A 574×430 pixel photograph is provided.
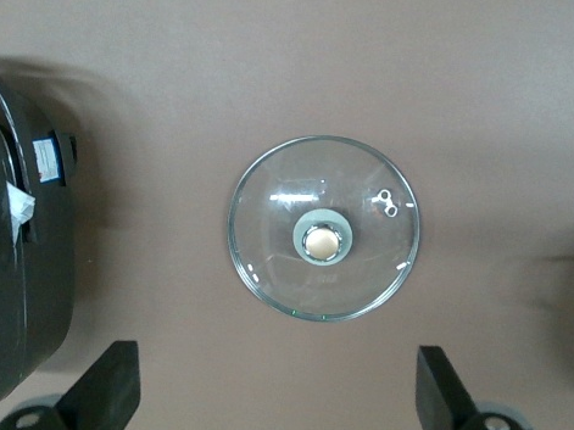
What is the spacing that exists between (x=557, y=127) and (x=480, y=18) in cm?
15.9

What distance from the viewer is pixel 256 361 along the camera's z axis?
64.6 centimetres

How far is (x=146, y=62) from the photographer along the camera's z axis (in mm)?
572

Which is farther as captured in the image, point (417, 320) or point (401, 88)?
point (417, 320)

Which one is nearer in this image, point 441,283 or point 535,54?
point 535,54

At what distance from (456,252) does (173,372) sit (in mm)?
410

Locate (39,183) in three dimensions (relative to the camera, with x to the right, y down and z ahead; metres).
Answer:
(-0.250, -0.032, 0.486)

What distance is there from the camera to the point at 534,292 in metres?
0.592

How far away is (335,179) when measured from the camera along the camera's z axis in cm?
58.3

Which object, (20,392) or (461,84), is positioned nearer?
(461,84)

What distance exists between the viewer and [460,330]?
24.07 inches

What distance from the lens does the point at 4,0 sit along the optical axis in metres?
0.569

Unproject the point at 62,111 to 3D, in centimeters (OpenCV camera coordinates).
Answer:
(-27.9, -12.9, 59.3)

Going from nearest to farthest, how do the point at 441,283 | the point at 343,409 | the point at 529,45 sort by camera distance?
the point at 529,45 → the point at 441,283 → the point at 343,409

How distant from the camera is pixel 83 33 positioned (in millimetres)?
570

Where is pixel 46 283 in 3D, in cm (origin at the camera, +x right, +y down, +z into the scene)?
(-26.3, 7.5, 53.3)

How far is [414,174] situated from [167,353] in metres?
0.406

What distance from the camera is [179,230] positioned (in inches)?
24.22

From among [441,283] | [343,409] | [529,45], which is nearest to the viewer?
[529,45]

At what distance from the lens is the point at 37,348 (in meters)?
0.534

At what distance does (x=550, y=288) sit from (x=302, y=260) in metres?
0.317

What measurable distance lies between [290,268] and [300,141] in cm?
16.3

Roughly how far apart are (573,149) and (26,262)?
62.3 cm
